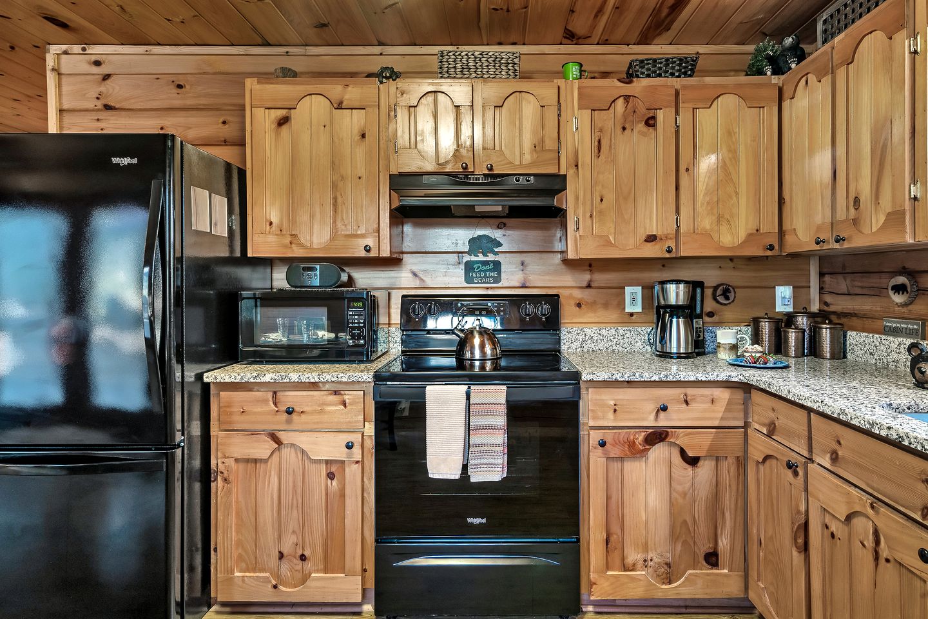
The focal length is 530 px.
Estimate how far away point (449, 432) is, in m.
1.812
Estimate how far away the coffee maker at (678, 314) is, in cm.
221.1
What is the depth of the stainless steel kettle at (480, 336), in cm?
209.0
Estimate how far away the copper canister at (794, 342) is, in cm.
224.4
